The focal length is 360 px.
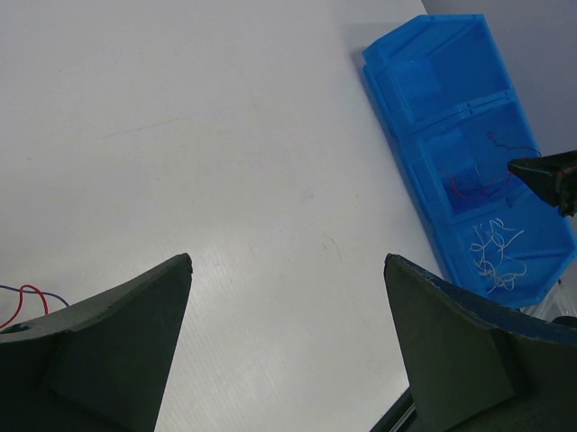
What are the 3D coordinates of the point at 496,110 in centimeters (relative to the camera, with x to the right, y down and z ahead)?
(36.3, -19.7, 61.8)

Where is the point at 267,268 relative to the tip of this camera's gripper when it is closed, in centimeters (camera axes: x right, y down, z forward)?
(-2.6, 3.8, 26.7)

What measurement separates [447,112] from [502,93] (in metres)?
0.161

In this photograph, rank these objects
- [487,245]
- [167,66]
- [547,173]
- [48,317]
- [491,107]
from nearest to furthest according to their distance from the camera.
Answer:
[48,317]
[167,66]
[547,173]
[491,107]
[487,245]

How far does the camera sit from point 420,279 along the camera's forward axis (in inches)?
4.35

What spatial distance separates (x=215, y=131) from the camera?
1.371 ft

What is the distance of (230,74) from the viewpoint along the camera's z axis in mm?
445

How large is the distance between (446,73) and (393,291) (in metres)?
0.680

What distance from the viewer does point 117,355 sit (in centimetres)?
8.6

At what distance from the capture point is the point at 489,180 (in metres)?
0.683

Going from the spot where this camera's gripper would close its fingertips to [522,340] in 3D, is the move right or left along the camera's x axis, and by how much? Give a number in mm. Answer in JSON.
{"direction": "right", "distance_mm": 43}

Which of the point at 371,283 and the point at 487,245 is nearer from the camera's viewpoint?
the point at 371,283

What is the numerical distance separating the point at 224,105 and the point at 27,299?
0.935 ft

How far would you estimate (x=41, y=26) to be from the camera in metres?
0.343

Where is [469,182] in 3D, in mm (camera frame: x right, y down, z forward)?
(342, -75, 674)

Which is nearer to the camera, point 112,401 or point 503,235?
point 112,401

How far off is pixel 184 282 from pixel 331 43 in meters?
0.525

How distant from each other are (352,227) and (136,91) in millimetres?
317

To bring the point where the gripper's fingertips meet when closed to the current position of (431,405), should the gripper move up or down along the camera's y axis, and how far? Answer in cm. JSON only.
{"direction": "down", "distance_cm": 3.6}

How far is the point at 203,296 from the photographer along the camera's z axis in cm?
37.1

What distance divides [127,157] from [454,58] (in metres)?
0.613

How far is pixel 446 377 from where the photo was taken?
9.2 centimetres

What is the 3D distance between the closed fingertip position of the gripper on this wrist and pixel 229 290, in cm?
25.4

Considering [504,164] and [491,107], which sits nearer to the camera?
[491,107]

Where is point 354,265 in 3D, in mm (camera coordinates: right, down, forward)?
(88, 60, 487)

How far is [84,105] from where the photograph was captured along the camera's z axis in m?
0.348

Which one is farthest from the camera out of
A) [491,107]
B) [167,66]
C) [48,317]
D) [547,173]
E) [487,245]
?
[487,245]
